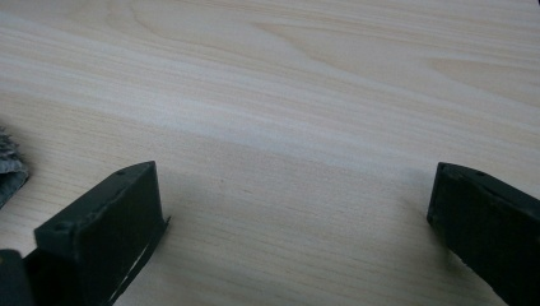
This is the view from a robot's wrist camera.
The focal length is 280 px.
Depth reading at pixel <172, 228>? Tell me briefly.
Somewhere near 3.8 inches.
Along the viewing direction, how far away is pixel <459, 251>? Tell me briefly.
3.0 inches from the camera.
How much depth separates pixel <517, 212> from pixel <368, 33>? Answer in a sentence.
Pixel <368, 33> is 3.2 inches farther back.
